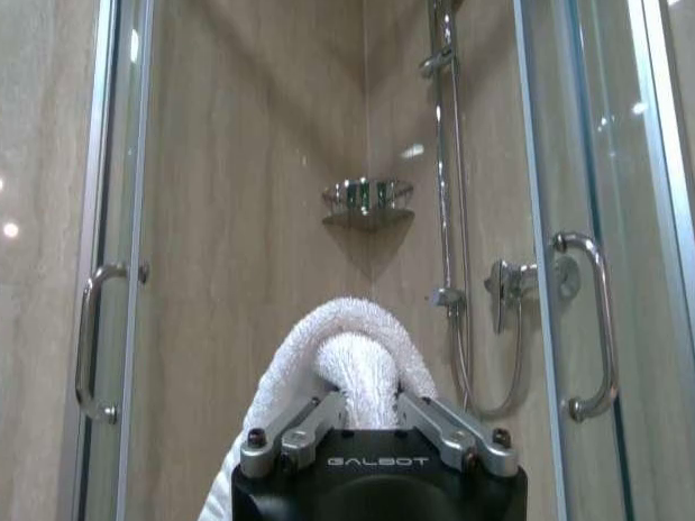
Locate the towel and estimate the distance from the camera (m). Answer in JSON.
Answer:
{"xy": [350, 353], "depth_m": 0.189}

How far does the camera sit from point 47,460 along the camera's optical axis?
758mm

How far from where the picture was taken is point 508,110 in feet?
3.229

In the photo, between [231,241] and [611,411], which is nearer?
[611,411]

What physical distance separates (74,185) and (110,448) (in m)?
0.592

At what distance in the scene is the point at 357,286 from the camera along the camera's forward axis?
4.384 feet

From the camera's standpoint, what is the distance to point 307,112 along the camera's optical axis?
1293 mm

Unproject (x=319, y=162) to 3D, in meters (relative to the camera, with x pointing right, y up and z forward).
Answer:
(-0.101, 0.263, 1.304)

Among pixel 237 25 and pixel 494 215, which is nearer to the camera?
pixel 494 215

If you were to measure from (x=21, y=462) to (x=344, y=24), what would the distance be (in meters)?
1.390

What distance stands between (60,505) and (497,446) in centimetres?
95.2

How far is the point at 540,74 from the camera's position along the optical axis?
0.432 metres

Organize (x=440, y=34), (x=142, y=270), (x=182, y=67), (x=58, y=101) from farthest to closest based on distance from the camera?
1. (x=440, y=34)
2. (x=182, y=67)
3. (x=58, y=101)
4. (x=142, y=270)

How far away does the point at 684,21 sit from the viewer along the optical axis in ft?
2.253

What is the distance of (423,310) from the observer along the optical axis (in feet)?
3.784

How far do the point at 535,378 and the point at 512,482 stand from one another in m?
0.847

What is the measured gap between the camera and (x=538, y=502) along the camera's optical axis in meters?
0.806

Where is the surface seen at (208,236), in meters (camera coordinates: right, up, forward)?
(-0.390, 0.052, 1.024)
